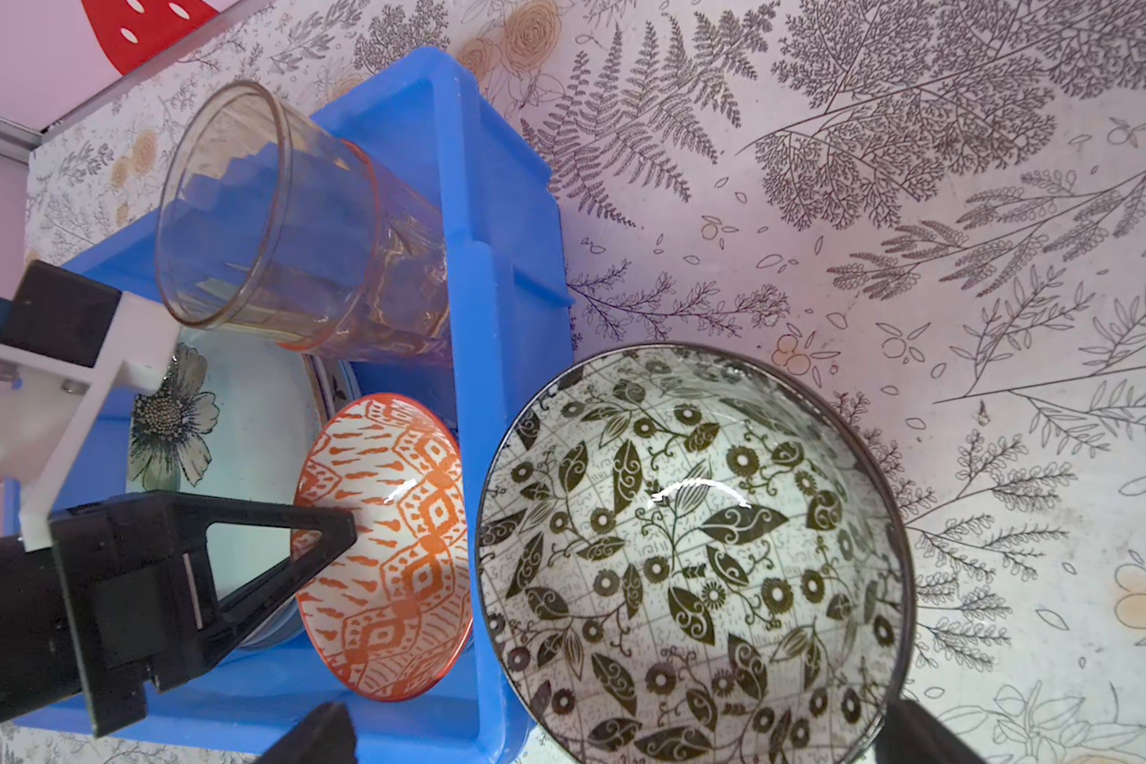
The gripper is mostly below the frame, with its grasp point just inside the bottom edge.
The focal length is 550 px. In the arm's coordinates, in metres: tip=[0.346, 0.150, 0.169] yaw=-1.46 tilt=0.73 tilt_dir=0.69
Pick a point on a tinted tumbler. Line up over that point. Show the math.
Tinted tumbler: at (291, 217)
Spot straight below the gripper: (740, 624)
Offset right in the image ≈ -0.127 m
Offset up in the image ≈ 0.124 m
Image right, in the arm's axes = (cos(yaw), sin(yaw)) = (cos(-1.46), sin(-1.46)) = (0.111, -0.994)
Image up, in the arm's axes = (-sin(yaw), cos(yaw)) = (0.994, 0.111)
Move = offset right · image right + offset up · image up = -0.127 · (0.111, -0.994) + 0.124 · (0.994, 0.111) = (0.109, 0.140) m
Target = tip + move = (0.346, 0.150) + (0.109, 0.140) = (0.455, 0.290) m
Length of the move = √(0.109² + 0.140²) = 0.177 m
Already lined up (within 0.02 m)? 0.177 ≥ 0.02, so no
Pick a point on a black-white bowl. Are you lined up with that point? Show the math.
Black-white bowl: at (690, 573)
Spot straight below the gripper: (740, 624)
Offset right in the image ≈ -0.018 m
Offset up in the image ≈ 0.014 m
Image right, in the arm's axes = (cos(yaw), sin(yaw)) = (cos(-1.46), sin(-1.46)) = (0.111, -0.994)
Image up, in the arm's axes = (-sin(yaw), cos(yaw)) = (0.994, 0.111)
Move = offset right · image right + offset up · image up = -0.018 · (0.111, -0.994) + 0.014 · (0.994, 0.111) = (0.012, 0.019) m
Target = tip + move = (0.346, 0.150) + (0.012, 0.019) = (0.358, 0.169) m
Length of the move = √(0.012² + 0.019²) = 0.022 m
Lined up (within 0.02 m)? 0.022 ≥ 0.02, so no
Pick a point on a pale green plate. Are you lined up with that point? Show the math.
Pale green plate: at (240, 420)
Spot straight below the gripper: (740, 624)
Offset right in the image ≈ -0.319 m
Offset up in the image ≈ 0.085 m
Image right, in the arm's axes = (cos(yaw), sin(yaw)) = (cos(-1.46), sin(-1.46)) = (0.111, -0.994)
Image up, in the arm's axes = (-sin(yaw), cos(yaw)) = (0.994, 0.111)
Move = offset right · image right + offset up · image up = -0.319 · (0.111, -0.994) + 0.085 · (0.994, 0.111) = (0.049, 0.327) m
Target = tip + move = (0.346, 0.150) + (0.049, 0.327) = (0.395, 0.477) m
Length of the move = √(0.049² + 0.327²) = 0.331 m
Lined up (within 0.02 m)? 0.331 ≥ 0.02, so no
